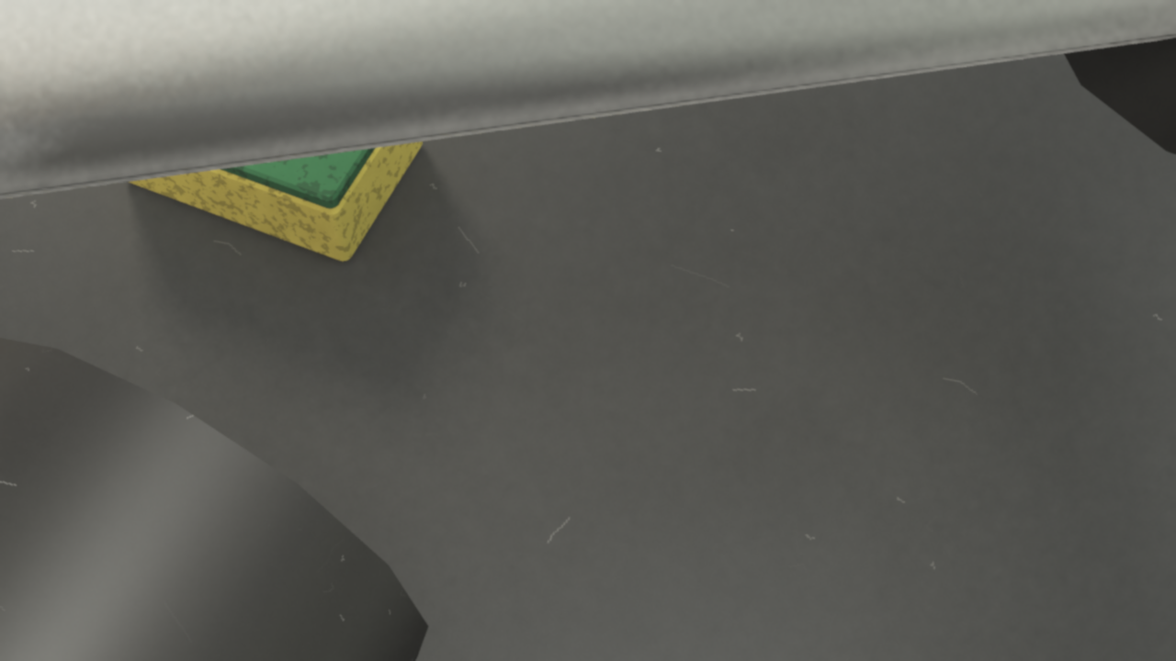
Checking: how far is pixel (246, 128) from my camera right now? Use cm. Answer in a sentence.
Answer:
Its depth is about 18.6 centimeters.
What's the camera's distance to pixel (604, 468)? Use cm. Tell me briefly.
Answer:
44.6 centimeters.
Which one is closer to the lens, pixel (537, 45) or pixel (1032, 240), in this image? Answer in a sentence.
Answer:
The closer one is pixel (537, 45).
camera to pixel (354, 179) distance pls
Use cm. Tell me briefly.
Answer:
Estimated at 46.5 centimeters.
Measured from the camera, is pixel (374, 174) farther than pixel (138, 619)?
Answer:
yes
